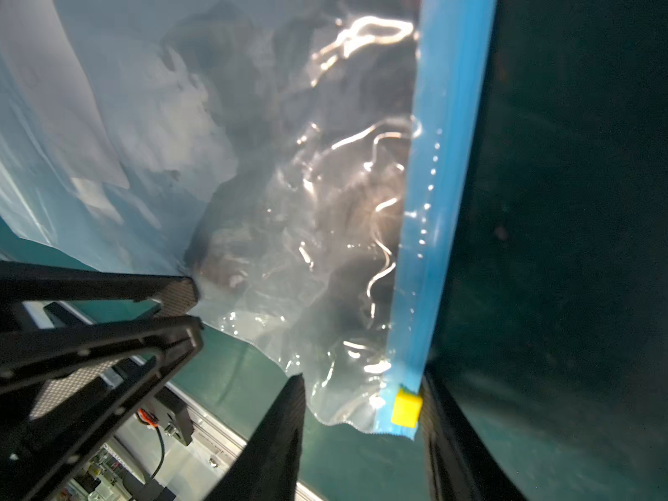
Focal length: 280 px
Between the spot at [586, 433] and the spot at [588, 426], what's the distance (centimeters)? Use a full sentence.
The spot at [586, 433] and the spot at [588, 426] sit about 0.3 centimeters from each other.
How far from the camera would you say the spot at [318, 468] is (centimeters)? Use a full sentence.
Along the camera's viewing axis, the spot at [318, 468] is 18.2 centimeters out.
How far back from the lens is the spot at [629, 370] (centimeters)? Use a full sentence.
From where the picture was taken, the spot at [629, 370] is about 5.9 centimeters away.
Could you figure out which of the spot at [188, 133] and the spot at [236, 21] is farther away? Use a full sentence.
Of the spot at [188, 133] and the spot at [236, 21], the one farther from the camera is the spot at [188, 133].
